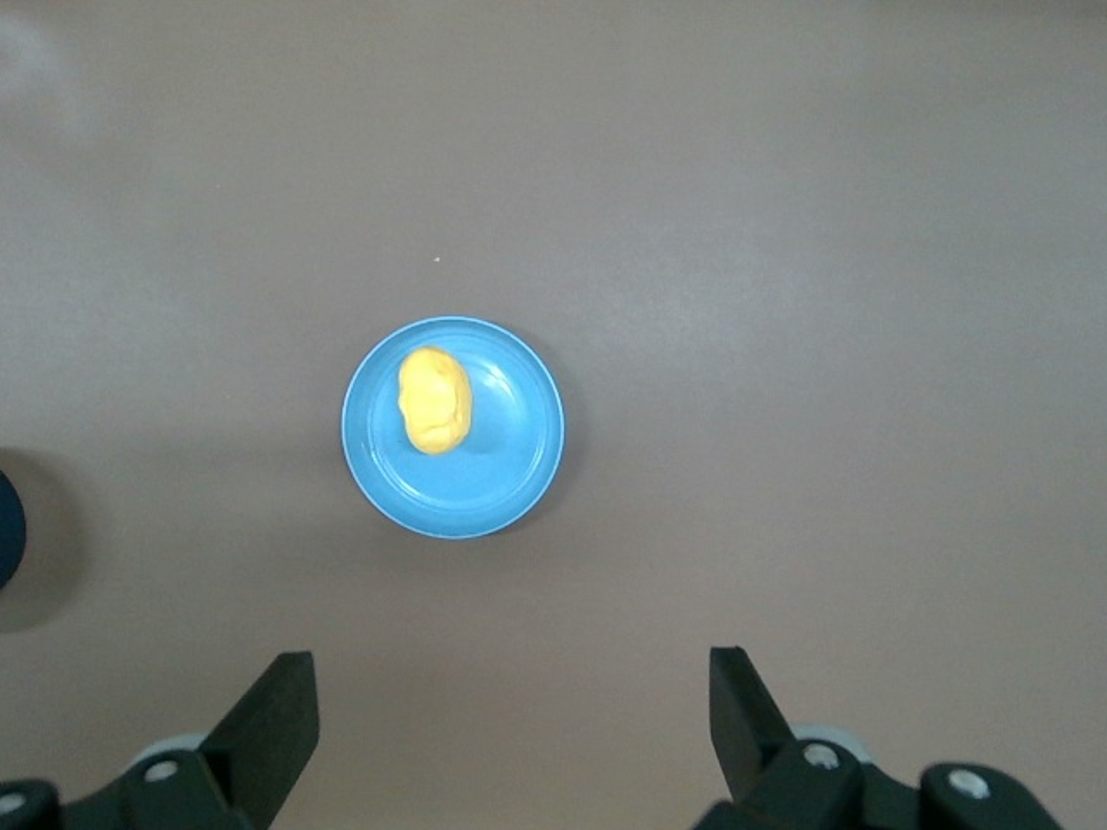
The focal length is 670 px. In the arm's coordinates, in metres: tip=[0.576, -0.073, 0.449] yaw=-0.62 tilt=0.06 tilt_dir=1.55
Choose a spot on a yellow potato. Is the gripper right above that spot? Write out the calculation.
Yellow potato: pixel (436, 396)
Where the gripper would land: (558, 453)
Offset right in the image ≈ -0.100 m
Offset up in the image ≈ 0.053 m
Image right, in the arm's axes = (cos(yaw), sin(yaw)) = (cos(-0.62), sin(-0.62)) = (0.814, -0.581)
Image up, in the arm's axes = (-sin(yaw), cos(yaw)) = (0.581, 0.814)
Move = offset right · image right + offset up · image up = -0.100 · (0.814, -0.581) + 0.053 · (0.581, 0.814) = (-0.051, 0.101) m
Goal = tip + move = (0.576, -0.073) + (-0.051, 0.101) = (0.525, 0.028) m
Length of the move = √((-0.051)² + 0.101²) = 0.113 m
Lined up (within 0.02 m)? 0.113 ≥ 0.02, so no
